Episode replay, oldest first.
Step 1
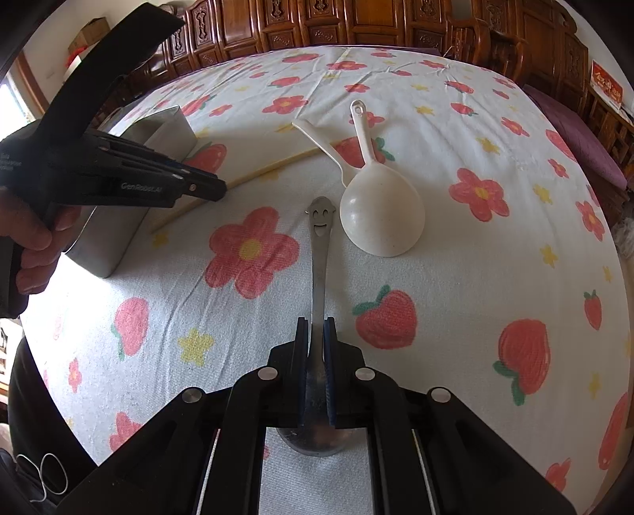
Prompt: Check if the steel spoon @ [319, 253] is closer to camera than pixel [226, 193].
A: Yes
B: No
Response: A

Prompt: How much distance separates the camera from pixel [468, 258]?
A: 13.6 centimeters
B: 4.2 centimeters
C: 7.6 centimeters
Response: A

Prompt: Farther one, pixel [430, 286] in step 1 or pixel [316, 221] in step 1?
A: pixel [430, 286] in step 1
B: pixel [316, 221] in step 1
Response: B

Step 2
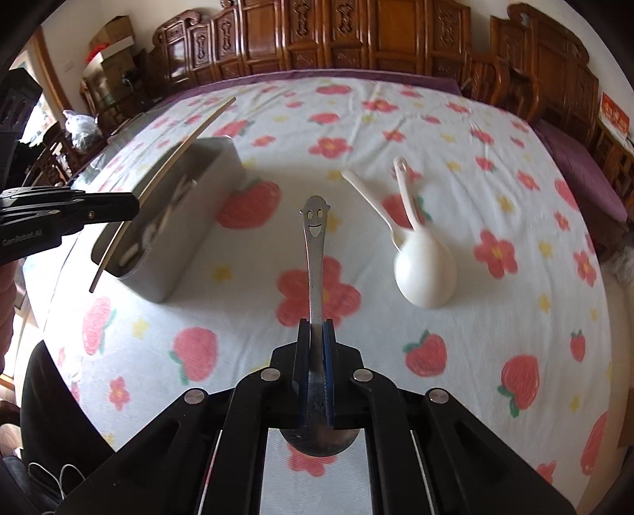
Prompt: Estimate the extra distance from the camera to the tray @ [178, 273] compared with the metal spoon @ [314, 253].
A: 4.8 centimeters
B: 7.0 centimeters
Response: B

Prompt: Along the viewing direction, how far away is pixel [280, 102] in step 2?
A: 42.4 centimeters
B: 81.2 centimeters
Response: A

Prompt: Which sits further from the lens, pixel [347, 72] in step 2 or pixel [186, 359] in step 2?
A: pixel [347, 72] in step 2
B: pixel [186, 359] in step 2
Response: A

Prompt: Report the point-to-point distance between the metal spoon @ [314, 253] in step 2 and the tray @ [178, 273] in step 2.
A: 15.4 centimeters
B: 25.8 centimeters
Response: A

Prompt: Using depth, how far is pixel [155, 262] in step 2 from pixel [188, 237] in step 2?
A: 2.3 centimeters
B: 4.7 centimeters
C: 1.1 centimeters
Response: B

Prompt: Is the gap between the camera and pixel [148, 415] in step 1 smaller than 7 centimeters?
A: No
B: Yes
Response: A

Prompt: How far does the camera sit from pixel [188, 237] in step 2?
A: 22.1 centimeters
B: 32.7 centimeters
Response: A

